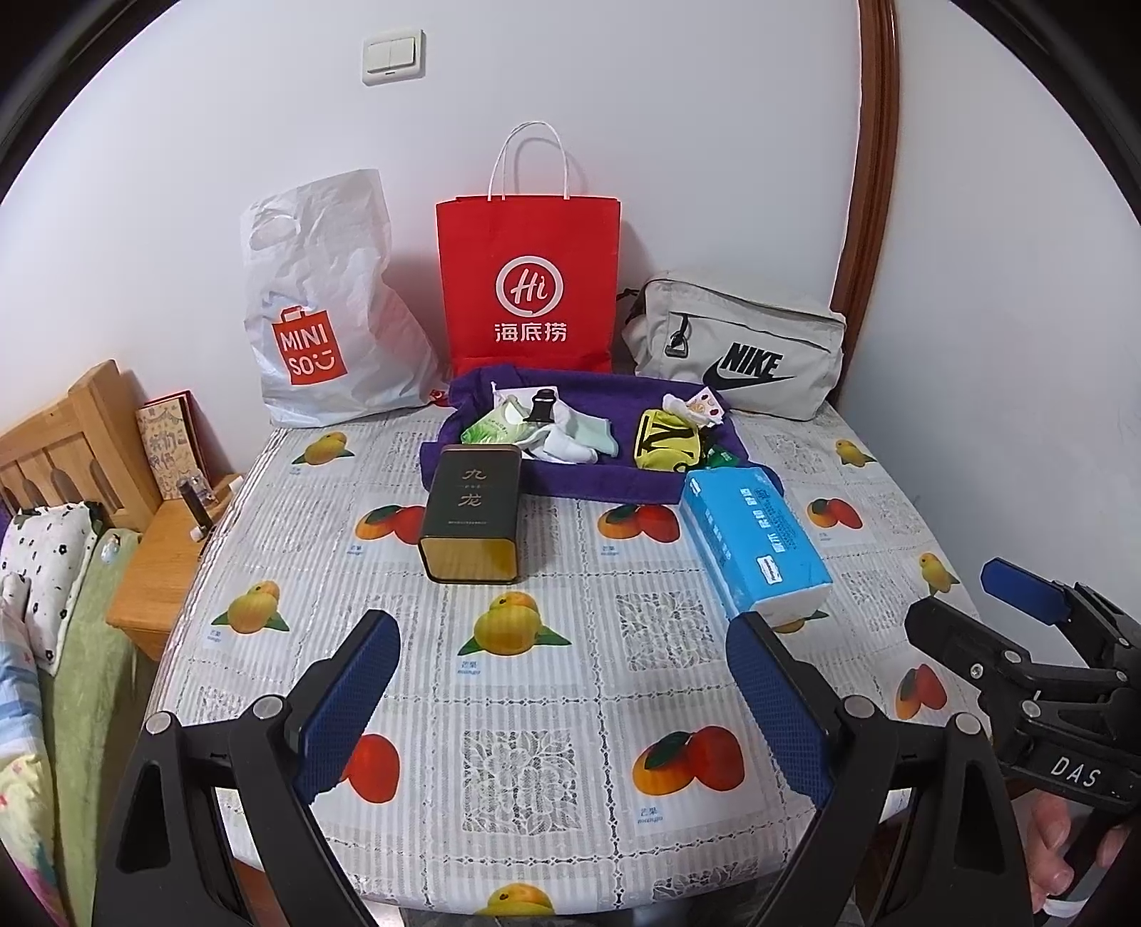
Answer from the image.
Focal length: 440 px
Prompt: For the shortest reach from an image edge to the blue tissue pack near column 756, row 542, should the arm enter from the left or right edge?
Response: Right.

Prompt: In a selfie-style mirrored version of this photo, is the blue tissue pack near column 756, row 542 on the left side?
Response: Yes.

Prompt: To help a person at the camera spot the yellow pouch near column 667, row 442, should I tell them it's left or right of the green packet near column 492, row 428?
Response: Right.

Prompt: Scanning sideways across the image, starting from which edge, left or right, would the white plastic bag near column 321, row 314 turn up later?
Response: Right.

